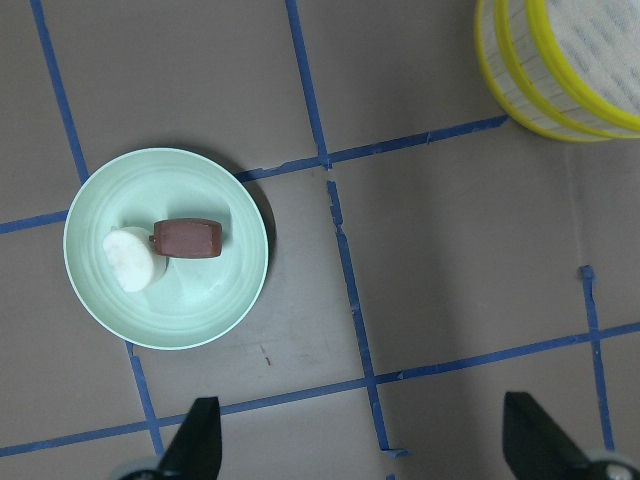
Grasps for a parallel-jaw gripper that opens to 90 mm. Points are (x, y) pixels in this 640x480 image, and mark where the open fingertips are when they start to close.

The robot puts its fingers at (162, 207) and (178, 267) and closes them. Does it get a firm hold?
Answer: Yes

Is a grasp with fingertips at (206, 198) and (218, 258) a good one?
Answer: No

